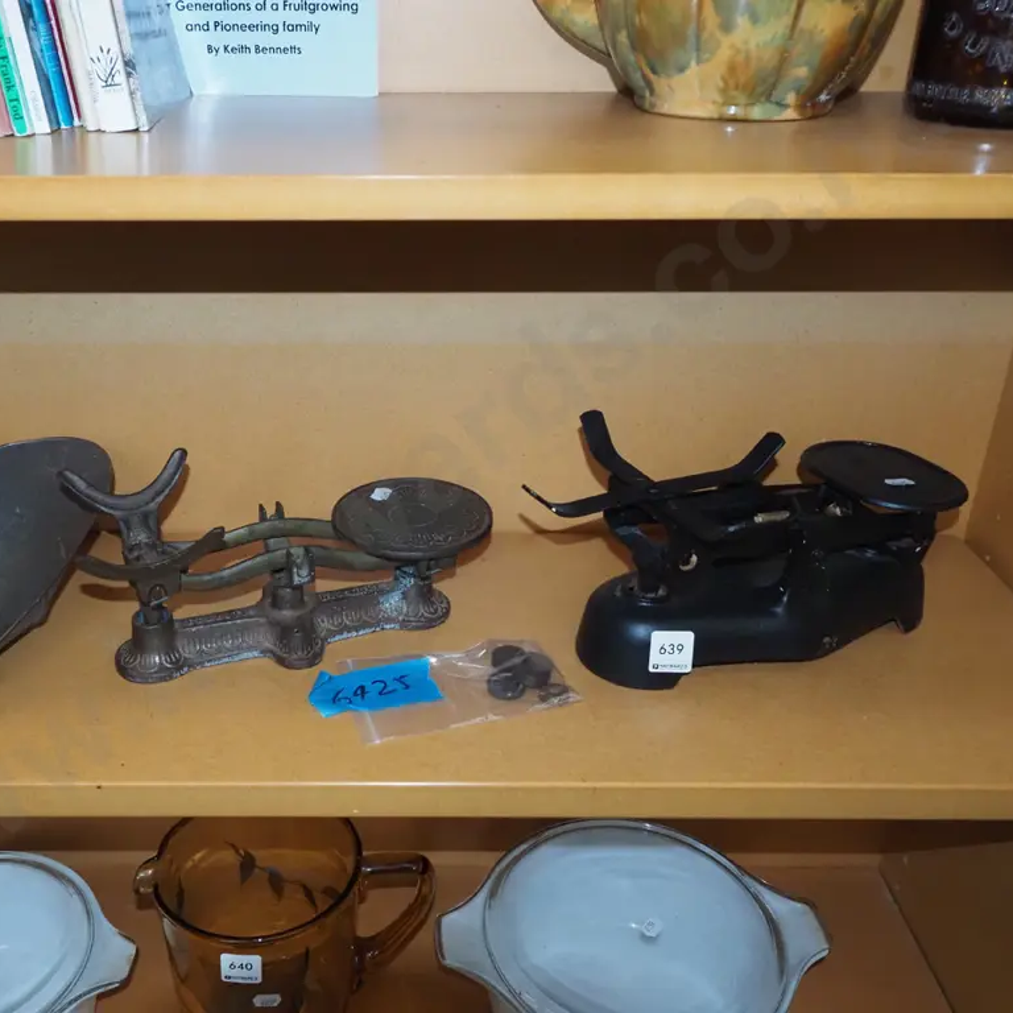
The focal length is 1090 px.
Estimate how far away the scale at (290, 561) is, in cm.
69.0
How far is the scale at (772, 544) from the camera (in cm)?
69.1
